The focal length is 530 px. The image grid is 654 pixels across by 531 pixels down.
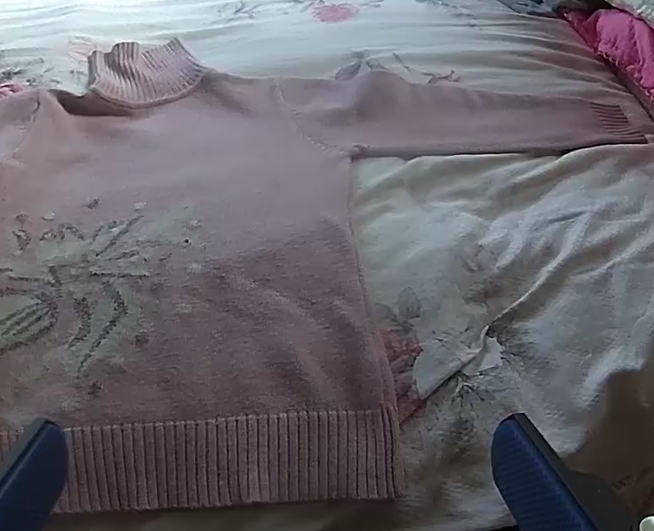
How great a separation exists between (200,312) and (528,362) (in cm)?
30.6

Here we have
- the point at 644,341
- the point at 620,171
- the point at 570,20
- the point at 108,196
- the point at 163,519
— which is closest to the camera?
the point at 163,519

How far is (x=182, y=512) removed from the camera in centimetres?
38.9

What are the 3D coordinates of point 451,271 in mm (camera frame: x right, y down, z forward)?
(122, 6, 512)

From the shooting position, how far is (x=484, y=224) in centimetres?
55.8

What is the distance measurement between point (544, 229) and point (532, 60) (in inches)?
14.52

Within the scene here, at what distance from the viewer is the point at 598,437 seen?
1.419 ft

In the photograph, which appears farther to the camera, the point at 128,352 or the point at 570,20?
the point at 570,20

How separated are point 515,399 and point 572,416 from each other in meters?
0.06

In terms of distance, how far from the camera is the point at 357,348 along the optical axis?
455mm

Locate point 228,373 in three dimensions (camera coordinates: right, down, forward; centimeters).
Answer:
(-8.2, 9.1, 43.7)

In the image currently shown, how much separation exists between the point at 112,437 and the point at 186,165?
0.32 meters

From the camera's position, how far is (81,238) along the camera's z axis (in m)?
0.50

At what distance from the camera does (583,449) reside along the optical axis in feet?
1.40

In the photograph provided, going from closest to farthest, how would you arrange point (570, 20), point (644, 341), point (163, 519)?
point (163, 519)
point (644, 341)
point (570, 20)

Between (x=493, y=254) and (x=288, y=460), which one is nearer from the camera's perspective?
(x=288, y=460)

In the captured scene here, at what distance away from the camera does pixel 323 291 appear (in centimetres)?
48.2

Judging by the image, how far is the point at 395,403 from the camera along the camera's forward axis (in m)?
0.43

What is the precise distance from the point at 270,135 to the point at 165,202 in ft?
0.52

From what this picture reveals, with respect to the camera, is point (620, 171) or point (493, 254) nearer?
point (493, 254)

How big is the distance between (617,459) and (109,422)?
0.47 meters

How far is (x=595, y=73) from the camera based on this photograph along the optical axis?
799 mm

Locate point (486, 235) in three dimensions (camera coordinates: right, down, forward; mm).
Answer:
(168, -31, 545)
